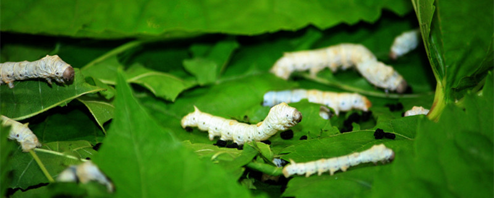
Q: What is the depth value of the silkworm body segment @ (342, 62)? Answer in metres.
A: 0.27 m from the camera.
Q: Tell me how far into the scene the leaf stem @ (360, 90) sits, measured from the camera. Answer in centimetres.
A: It's roughly 26 cm from the lens.
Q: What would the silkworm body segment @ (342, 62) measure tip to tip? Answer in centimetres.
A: 6 cm end to end.
